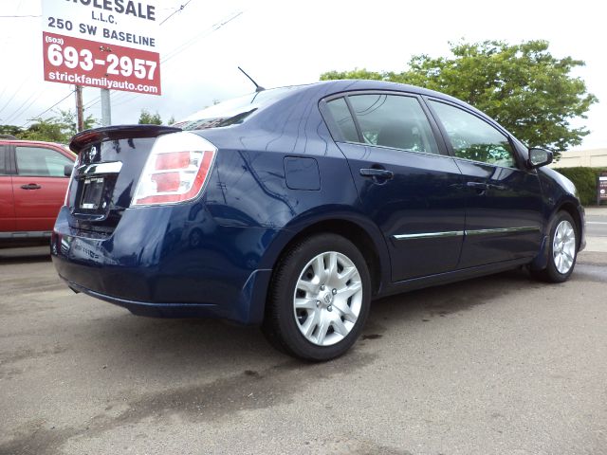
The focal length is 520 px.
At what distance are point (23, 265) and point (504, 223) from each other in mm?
5867

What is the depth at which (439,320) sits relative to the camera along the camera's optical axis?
3645 mm

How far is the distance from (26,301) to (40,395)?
7.39ft

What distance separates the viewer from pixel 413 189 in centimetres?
324

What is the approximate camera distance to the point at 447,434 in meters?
2.06

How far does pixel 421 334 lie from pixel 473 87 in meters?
23.5

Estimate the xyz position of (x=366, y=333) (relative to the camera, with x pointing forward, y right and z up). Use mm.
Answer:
(3385, 413, -693)

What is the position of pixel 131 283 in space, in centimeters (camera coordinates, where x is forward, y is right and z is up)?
(242, -81, -26)

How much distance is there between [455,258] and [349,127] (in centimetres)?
125

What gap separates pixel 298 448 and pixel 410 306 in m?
2.26

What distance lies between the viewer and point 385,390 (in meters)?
2.49

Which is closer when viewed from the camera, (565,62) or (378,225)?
(378,225)

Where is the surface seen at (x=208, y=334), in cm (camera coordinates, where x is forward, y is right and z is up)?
(336, -62, -69)

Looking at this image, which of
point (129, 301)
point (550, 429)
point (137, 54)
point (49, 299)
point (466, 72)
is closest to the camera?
point (550, 429)

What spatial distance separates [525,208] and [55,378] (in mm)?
3617

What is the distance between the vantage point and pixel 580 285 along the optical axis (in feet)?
15.5

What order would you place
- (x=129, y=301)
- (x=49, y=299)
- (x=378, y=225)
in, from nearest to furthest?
(x=129, y=301) < (x=378, y=225) < (x=49, y=299)

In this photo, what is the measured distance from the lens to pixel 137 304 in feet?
7.98

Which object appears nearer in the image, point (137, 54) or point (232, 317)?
point (232, 317)

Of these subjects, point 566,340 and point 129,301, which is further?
point 566,340

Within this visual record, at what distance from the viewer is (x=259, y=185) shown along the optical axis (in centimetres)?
252

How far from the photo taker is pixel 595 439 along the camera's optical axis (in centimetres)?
200

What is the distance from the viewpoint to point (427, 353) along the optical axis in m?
3.00
